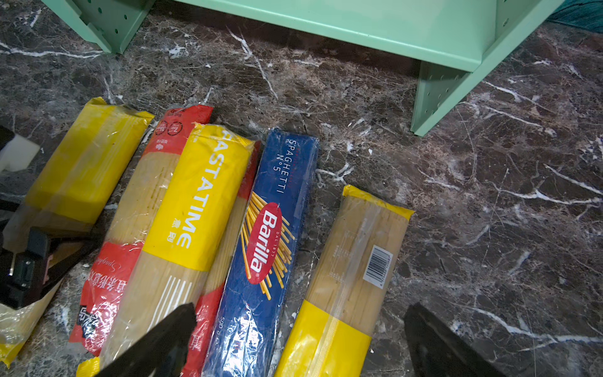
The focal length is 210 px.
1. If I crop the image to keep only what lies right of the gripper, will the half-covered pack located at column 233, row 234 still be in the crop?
No
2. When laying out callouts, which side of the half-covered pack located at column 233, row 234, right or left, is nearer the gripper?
Right
